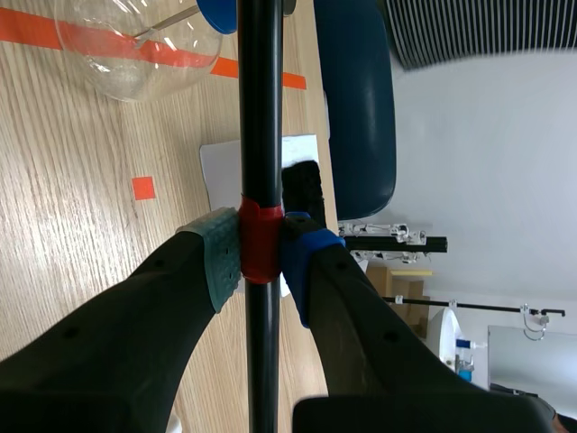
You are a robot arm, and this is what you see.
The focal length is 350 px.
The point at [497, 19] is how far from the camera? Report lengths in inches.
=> Maybe 45.1 in.
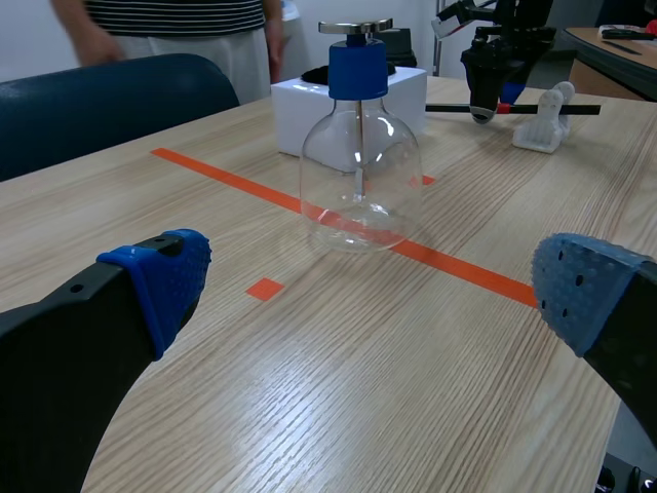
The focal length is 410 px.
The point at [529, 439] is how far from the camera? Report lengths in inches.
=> Maybe 7.2 in.
